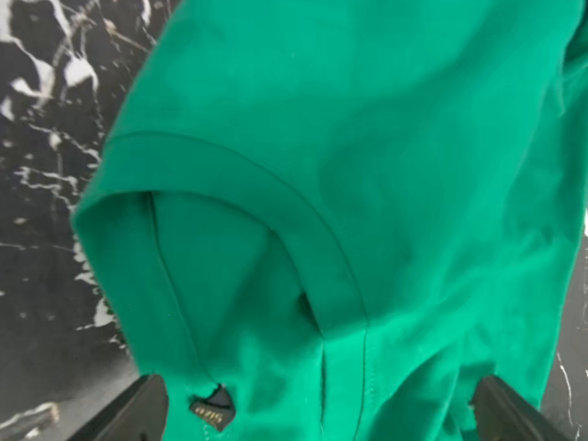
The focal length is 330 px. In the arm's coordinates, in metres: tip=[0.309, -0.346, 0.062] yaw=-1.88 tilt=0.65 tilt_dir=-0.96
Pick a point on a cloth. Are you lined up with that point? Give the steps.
Cloth: pixel (329, 216)
Going straight down, the gripper lands at: (286, 352)
Error right in the picture ≈ 0.016 m
Error up in the picture ≈ 0.048 m
Picture right, in the arm's axes = (cos(yaw), sin(yaw)) = (cos(-1.88), sin(-1.88)) = (-0.304, -0.953)
Picture up, in the arm's axes = (-sin(yaw), cos(yaw)) = (0.953, -0.304)
Move = error right × picture right + error up × picture up = 0.016 × (-0.304, -0.953) + 0.048 × (0.953, -0.304) = (0.041, -0.030) m
Target = tip + move = (0.309, -0.346) + (0.041, -0.030) = (0.350, -0.376) m
Length of the move = √(0.041² + (-0.030)²) = 0.051 m
Lined up (within 0.02 m)? 0.051 ≥ 0.02, so no
